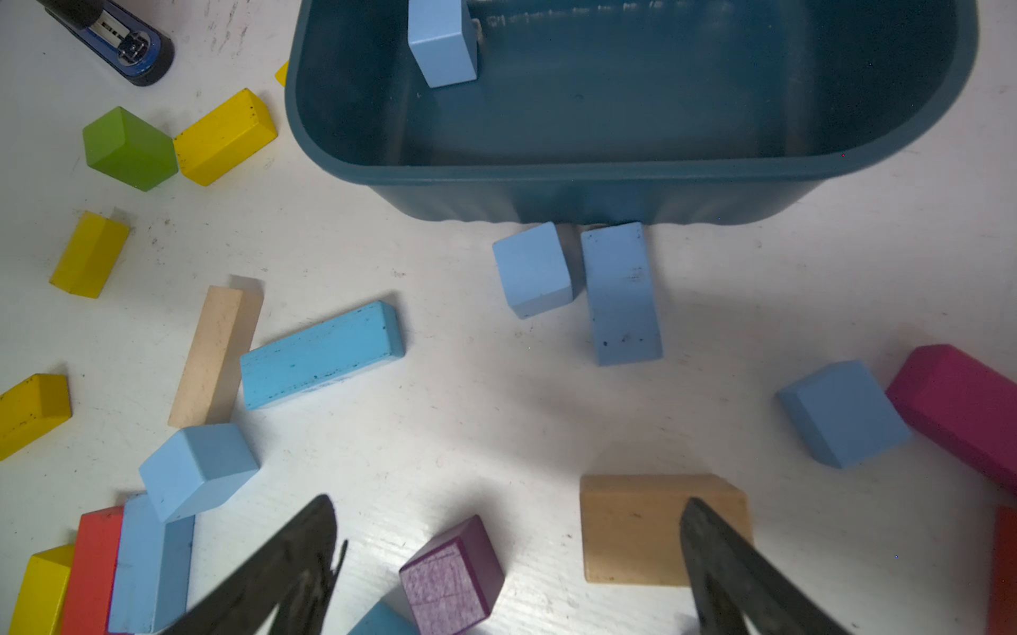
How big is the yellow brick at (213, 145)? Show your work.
True size: about 6.5 cm
Edges: (180, 169), (267, 108)
Size in pixels = sqrt((267 - 180)^2 + (169 - 108)^2) = 106 px
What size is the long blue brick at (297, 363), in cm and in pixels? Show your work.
True size: about 8.9 cm
Edges: (243, 384), (398, 325)
Size in pixels = sqrt((398 - 243)^2 + (384 - 325)^2) = 166 px
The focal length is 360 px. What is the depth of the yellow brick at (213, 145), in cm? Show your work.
Depth = focal length * true size / size in pixels = 360 * 6.5 / 106 = 22.1 cm
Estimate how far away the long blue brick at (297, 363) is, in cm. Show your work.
Depth = focal length * true size / size in pixels = 360 * 8.9 / 166 = 19.3 cm
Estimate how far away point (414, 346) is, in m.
0.191
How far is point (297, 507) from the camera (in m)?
0.187
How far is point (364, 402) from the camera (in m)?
0.191
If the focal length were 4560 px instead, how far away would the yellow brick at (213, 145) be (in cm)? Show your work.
Depth = focal length * true size / size in pixels = 4560 * 6.5 / 106 = 279.6 cm
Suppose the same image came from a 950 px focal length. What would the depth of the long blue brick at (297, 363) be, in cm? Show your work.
Depth = focal length * true size / size in pixels = 950 * 8.9 / 166 = 50.9 cm
